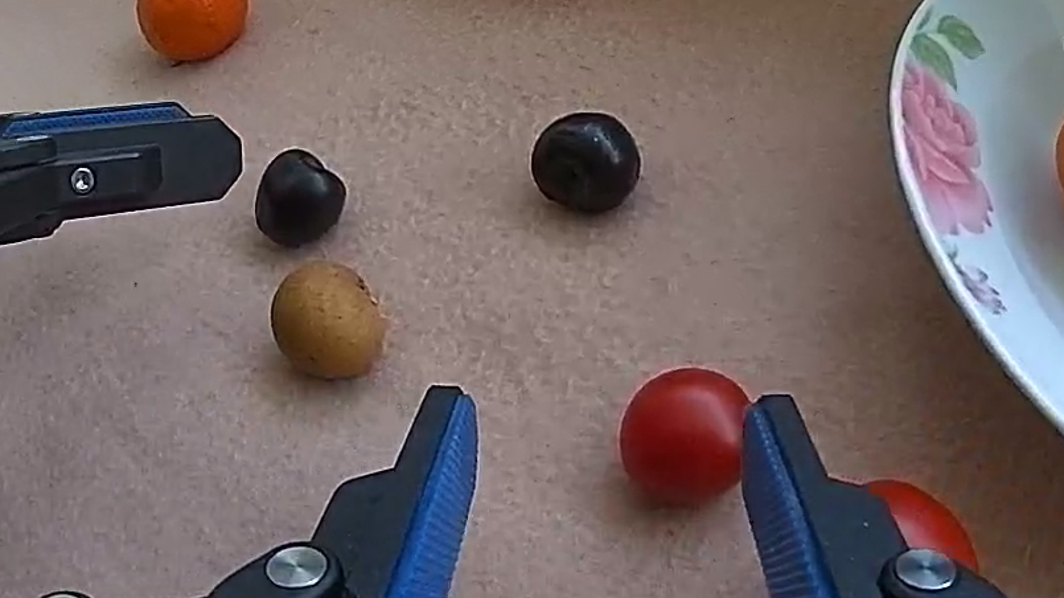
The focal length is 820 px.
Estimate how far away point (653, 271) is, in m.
0.180
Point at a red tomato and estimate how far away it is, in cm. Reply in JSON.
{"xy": [678, 437], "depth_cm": 13.6}
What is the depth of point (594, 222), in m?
0.191
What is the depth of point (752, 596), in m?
0.131
